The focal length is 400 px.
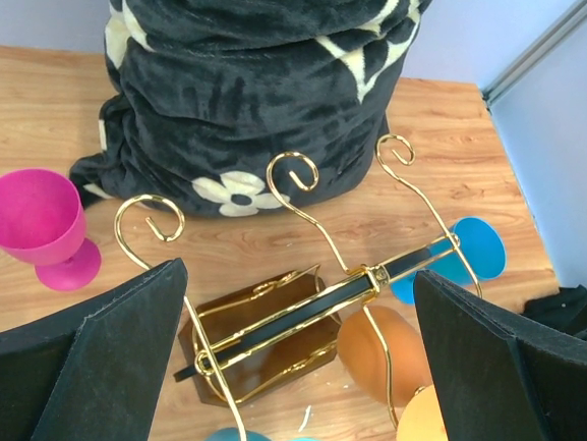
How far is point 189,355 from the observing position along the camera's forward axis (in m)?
0.502

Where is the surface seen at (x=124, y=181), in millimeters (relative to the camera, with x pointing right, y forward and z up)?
(-215, 507, 49)

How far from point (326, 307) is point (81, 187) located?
1.359 ft

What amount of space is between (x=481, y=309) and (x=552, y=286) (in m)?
0.774

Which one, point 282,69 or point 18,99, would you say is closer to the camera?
point 282,69

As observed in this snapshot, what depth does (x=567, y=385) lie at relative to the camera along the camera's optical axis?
0.207 ft

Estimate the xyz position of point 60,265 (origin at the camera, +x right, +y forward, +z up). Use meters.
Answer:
(-0.292, 0.498, -0.056)

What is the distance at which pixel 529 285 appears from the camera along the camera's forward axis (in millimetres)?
716

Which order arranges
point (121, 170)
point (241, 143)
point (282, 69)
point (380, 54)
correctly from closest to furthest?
point (282, 69) → point (380, 54) → point (241, 143) → point (121, 170)

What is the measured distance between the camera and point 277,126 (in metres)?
0.403

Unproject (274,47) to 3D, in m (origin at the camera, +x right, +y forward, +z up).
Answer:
(-0.016, 0.336, 0.146)

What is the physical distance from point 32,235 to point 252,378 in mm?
304

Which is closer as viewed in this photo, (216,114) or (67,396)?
(67,396)

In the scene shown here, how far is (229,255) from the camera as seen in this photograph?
57.4 cm

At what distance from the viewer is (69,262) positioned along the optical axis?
19.74 inches

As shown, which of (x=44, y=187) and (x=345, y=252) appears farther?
(x=345, y=252)

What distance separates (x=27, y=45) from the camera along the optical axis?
60.7 centimetres

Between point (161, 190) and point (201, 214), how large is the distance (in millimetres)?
59

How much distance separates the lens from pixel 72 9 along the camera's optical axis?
568mm

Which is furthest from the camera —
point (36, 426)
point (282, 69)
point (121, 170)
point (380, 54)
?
point (121, 170)

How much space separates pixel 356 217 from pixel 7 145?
519mm

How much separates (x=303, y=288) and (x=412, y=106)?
0.468 meters

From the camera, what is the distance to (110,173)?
51.6 cm
